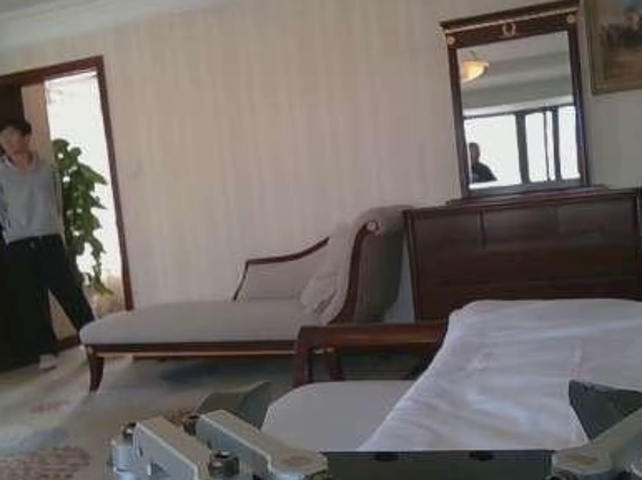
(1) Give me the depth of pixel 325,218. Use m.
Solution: 4.05
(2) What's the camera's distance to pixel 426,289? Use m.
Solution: 3.34
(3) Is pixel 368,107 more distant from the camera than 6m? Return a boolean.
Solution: False
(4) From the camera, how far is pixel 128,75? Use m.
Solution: 4.50
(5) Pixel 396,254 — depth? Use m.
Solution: 3.65
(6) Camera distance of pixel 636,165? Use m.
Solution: 3.32
